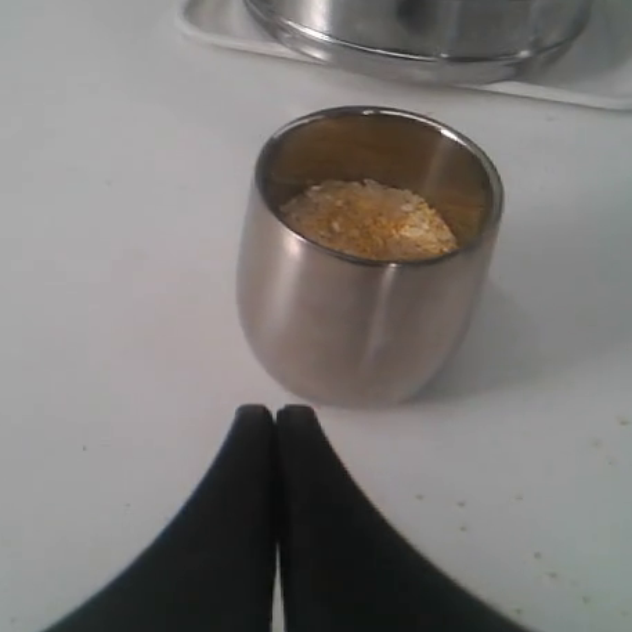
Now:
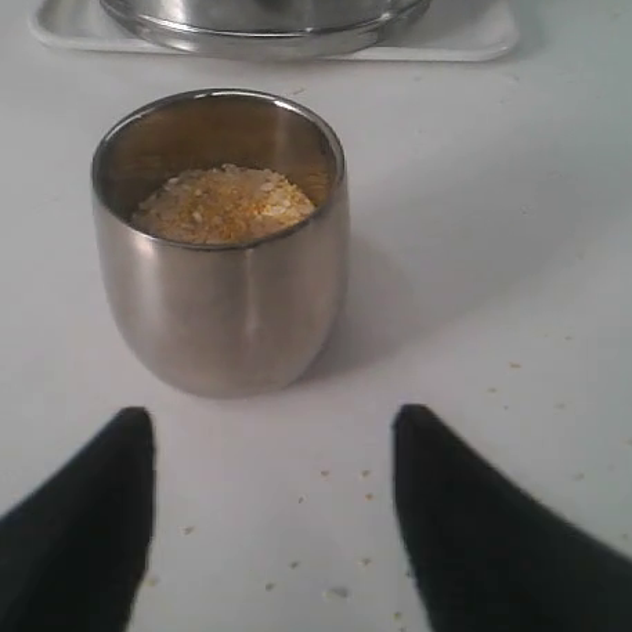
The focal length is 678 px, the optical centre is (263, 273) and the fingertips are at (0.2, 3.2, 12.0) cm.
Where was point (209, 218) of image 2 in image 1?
[347, 229]
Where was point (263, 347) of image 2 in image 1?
[383, 364]
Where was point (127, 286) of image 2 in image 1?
[263, 282]
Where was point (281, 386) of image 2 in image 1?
[390, 403]
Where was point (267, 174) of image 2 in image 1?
[407, 195]
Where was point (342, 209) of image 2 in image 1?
[491, 245]
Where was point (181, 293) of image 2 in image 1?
[318, 298]
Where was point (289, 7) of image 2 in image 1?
[432, 31]
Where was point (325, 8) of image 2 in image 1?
[469, 37]
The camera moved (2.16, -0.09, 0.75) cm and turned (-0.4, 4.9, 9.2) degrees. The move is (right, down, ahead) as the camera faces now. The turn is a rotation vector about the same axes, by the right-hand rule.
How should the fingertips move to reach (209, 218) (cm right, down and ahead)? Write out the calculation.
Match in image 1: (347, 229)
Lens distortion: small
Corrected for the turn = (347, 229) rotated by (0.4, -4.9, -9.2) degrees = (280, 216)
Disparity in x = 280 − 209 = 71 px
Pixels from centre = 280 − 263 = 17 px
Depth = (focal length × move right − pixels from centre × move ahead) / disparity = (678 × 2.16 − 17 × 0.75) / 71 = (1464.48 − 12.75) / 71 = 1451.73 / 71 = 20.4 cm
Right of the camera = (x − centre x) × depth / focal length = (209 − 263) × 20.4 / 678 = -1.6 cm
Down from the camera = (y − centre y) × depth / focal length = (218 − 273) × 20.4 / 678 = -1.7 cm
From the fingertips = (right, down, depth) − fingertips = (-1.6, -1.7, 20.4) − (0.2, 3.2, 12.0) = (-1.8, -4.9, 8.4) cm
Is that point where the fingertips would close? no
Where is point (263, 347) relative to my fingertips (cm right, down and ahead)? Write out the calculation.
Match in image 1: (383, 364)
Lens distortion: small
Corrected for the turn = (383, 364) rotated by (0.4, -4.9, -9.2) degrees = (337, 343)
Disparity in x = 337 − 263 = 74 px
Pixels from centre = 337 − 263 = 74 px
Depth = (focal length × move right − pixels from centre × move ahead) / disparity = (678 × 2.16 − 74 × 0.75) / 74 = (1464.48 − 55.5) / 74 = 1408.98 / 74 = 19.0 cm
Right of the camera = (x − centre x) × depth / focal length = (263 − 263) × 19.0 / 678 = 0.0 cm
Down from the camera = (y − centre y) × depth / focal length = (347 − 273) × 19.0 / 678 = 2.1 cm
From the fingertips = (right, down, depth) − fingertips = (0.0, 2.1, 19.0) − (0.2, 3.2, 12.0) = (-0.2, -1.1, 7.0) cm
Is that point where the fingertips would close? no
